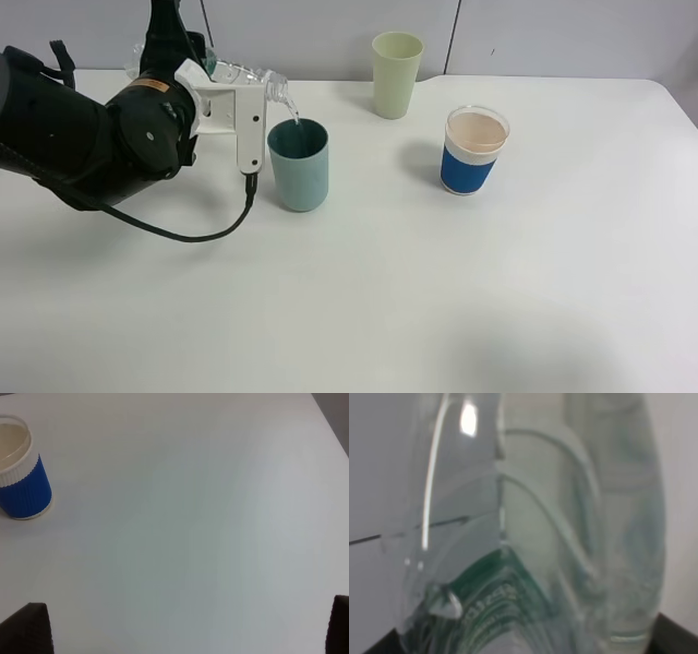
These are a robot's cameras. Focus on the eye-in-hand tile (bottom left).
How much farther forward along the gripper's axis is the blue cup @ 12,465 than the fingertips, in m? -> About 0.274 metres.
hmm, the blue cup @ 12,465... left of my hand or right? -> Left.
